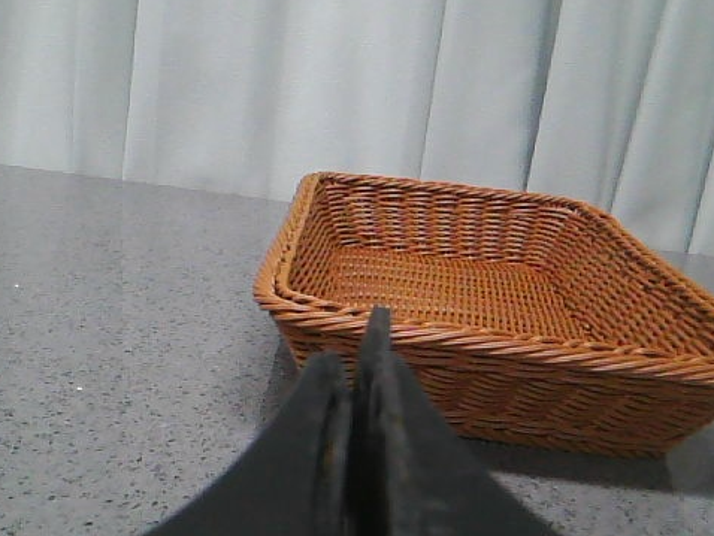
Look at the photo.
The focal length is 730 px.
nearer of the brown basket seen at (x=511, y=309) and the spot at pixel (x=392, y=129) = The brown basket seen at (x=511, y=309)
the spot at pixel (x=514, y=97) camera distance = 754 millimeters
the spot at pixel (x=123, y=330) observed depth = 420 millimeters
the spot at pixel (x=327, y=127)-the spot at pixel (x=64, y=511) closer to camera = The spot at pixel (x=64, y=511)
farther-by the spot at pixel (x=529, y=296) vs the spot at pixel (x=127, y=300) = 71 millimeters
